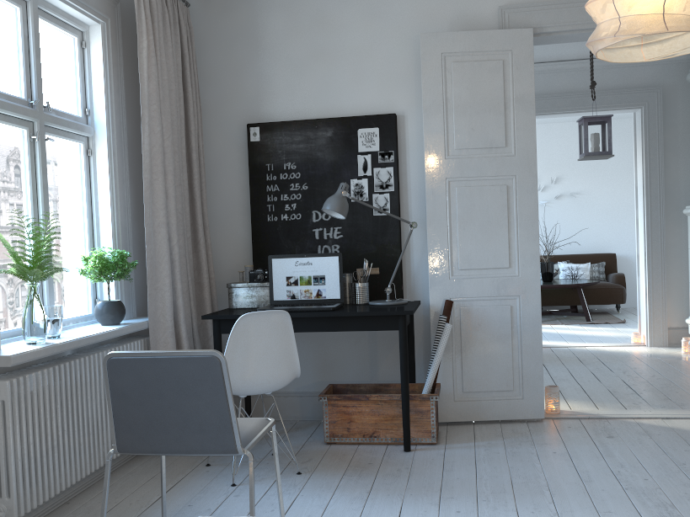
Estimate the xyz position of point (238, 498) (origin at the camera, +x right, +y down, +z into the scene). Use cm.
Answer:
(-47, 107, 331)

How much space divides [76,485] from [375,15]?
125 inches

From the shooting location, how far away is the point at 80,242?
3934 mm

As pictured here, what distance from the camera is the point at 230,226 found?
4.85 meters

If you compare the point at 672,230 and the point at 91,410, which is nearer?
the point at 91,410

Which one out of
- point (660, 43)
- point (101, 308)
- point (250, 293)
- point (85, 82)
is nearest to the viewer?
point (660, 43)

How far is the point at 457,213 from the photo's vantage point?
447cm

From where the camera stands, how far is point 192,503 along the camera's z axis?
328 cm

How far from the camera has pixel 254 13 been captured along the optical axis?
479 centimetres

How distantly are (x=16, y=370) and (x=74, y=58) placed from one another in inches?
69.8

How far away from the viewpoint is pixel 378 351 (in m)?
4.72

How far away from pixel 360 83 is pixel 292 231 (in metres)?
1.01

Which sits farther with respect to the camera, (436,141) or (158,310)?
(436,141)

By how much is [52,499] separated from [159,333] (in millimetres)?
1077

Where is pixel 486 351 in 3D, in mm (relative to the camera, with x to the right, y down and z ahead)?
(849, 559, 4484)

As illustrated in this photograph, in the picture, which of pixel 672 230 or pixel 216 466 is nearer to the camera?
pixel 216 466

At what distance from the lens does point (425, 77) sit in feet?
14.6

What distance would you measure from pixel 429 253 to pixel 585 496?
68.6 inches

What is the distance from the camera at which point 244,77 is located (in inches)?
189

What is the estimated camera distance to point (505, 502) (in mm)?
3146

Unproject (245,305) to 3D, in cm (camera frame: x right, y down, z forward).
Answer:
(-60, 28, 446)

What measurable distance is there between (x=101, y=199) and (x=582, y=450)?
2875mm

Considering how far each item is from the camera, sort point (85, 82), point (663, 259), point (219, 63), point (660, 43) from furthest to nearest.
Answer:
point (663, 259)
point (219, 63)
point (85, 82)
point (660, 43)
